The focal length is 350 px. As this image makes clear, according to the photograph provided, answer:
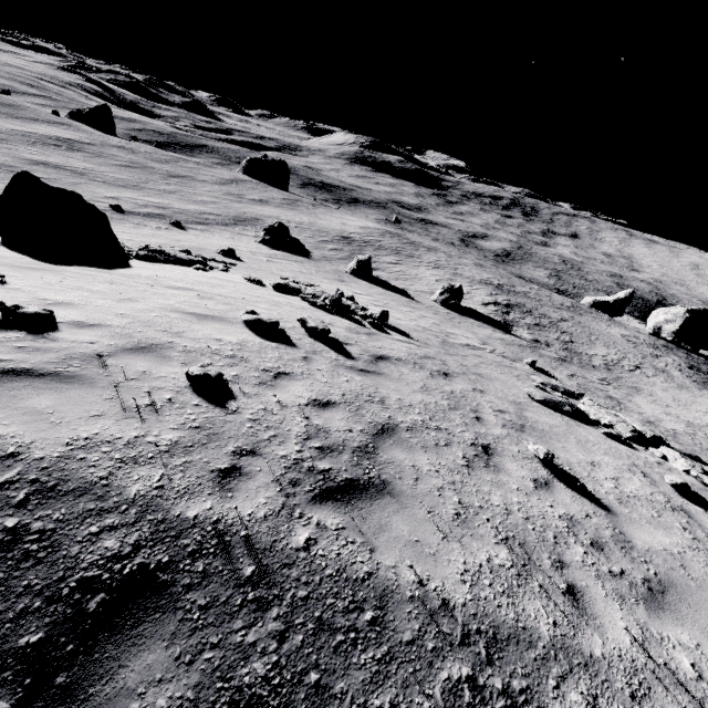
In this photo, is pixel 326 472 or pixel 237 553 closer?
pixel 237 553

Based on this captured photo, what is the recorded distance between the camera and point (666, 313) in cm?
5281

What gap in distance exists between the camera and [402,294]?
3108cm

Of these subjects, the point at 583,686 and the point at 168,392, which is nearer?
the point at 583,686

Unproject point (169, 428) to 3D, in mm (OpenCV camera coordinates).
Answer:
(-2132, 864, 4098)

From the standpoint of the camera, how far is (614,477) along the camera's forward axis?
24.6 feet

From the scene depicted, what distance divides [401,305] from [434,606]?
914 inches

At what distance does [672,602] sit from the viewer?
439 cm

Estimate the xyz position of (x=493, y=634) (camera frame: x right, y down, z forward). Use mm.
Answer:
(1295, 2595, 3275)

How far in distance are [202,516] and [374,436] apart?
2.95m

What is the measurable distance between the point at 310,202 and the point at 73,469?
7790 cm

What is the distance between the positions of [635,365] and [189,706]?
39.9 metres

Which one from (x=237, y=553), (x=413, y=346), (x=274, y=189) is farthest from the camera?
(x=274, y=189)

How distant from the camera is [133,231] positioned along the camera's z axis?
29.7 meters

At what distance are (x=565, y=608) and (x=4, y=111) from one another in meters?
115

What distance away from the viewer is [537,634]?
3406 millimetres

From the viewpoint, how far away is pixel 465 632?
321 cm

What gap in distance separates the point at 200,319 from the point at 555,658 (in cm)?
790

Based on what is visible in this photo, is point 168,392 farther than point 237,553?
Yes

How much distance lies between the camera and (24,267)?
8.16m

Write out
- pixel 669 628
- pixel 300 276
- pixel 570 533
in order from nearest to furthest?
pixel 669 628 < pixel 570 533 < pixel 300 276

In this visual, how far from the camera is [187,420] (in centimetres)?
433

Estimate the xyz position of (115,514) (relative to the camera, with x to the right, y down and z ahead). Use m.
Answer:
(-2.03, 1.37, 3.01)
